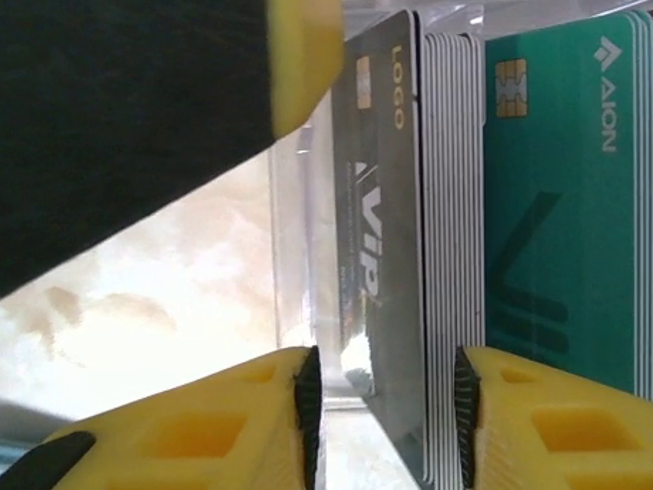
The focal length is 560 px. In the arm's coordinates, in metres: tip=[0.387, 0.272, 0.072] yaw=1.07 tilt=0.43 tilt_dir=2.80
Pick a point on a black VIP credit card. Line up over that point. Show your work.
Black VIP credit card: at (374, 94)
Spot straight below the gripper: (391, 358)
Gap right in the picture ~ -0.004 m
Gap up in the picture ~ 0.049 m
Picture right, in the arm's axes = (cos(yaw), sin(yaw)) = (cos(1.07), sin(1.07)) = (0.480, 0.877)
Picture up, in the arm's axes = (-sin(yaw), cos(yaw)) = (-0.877, 0.480)
Move = gap right * picture right + gap up * picture up = -0.004 * (0.480, 0.877) + 0.049 * (-0.877, 0.480) = (-0.045, 0.020) m
Goal = tip + move = (0.387, 0.272) + (-0.045, 0.020) = (0.342, 0.292) m
Length of the move = sqrt((-0.045)**2 + 0.020**2) = 0.049 m
Lined up before moving (within 0.02 m)? 0.049 >= 0.02, so no
